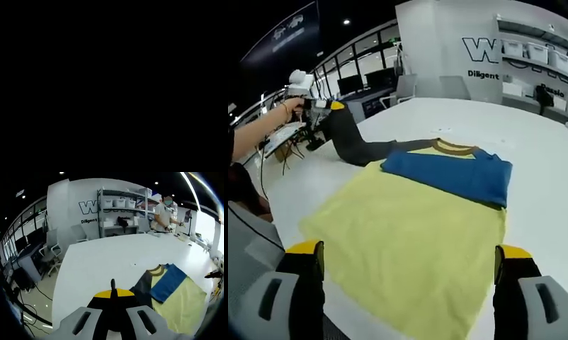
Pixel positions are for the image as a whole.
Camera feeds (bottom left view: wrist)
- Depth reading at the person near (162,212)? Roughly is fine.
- 4ft or so.
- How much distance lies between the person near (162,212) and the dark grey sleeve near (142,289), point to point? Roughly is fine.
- approx 5ft
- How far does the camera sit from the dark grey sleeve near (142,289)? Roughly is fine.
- Around 1ft.
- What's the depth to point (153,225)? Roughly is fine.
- Somewhere near 7ft.
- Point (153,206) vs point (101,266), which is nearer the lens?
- It's point (101,266).
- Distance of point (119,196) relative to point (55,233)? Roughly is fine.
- Best guess: 8ft.
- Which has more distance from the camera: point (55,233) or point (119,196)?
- Point (119,196) is more distant.
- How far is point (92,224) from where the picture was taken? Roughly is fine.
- It's about 7ft away.
